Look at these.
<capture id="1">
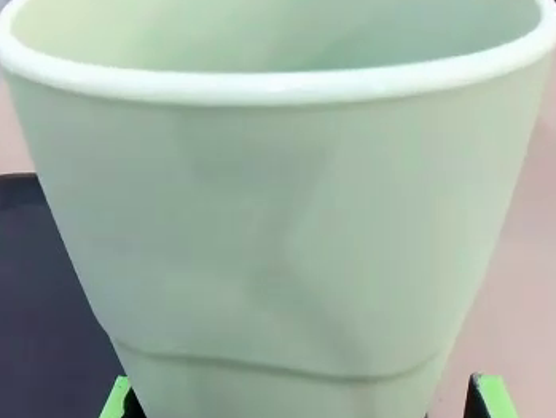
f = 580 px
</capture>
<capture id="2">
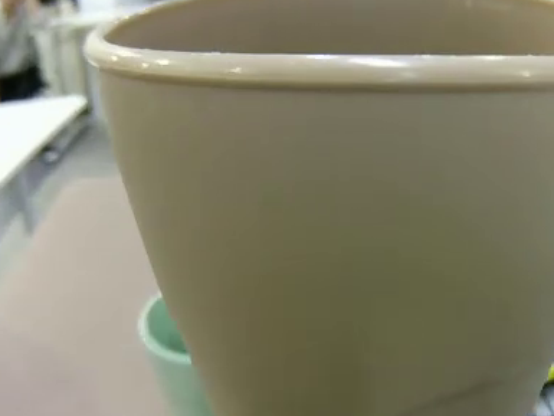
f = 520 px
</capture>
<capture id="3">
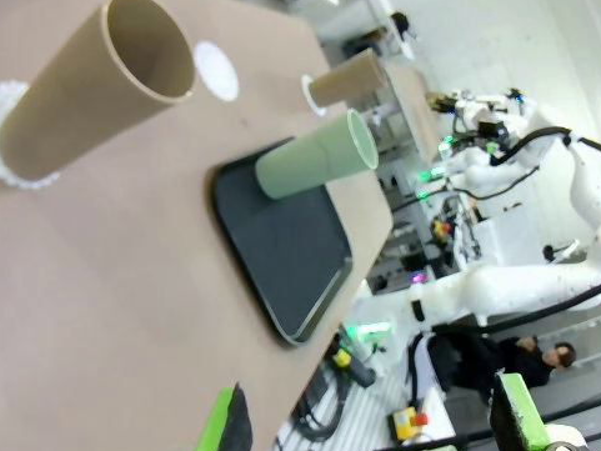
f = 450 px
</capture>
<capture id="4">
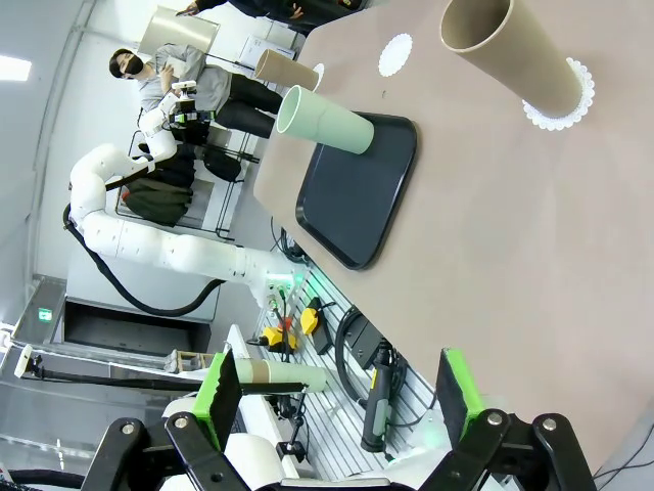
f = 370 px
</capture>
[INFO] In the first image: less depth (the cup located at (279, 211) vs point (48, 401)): The cup located at (279, 211)
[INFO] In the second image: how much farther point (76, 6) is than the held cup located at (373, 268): 337.2 centimetres
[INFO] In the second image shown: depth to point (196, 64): 4.7 centimetres
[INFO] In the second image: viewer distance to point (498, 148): 4.5 centimetres
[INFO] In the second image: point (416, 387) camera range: 6.4 centimetres
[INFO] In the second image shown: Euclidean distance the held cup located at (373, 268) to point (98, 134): 372.8 centimetres
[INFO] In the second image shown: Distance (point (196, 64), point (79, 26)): 354.4 centimetres
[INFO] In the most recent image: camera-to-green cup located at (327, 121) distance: 58.7 centimetres
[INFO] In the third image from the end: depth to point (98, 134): 352.0 centimetres
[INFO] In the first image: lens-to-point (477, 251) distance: 7.4 centimetres
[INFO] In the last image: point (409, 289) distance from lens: 50.7 centimetres
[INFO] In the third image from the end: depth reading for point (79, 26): 313.1 centimetres
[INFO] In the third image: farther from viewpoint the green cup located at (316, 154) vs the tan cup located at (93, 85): The green cup
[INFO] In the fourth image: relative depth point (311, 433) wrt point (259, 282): -17.1 centimetres
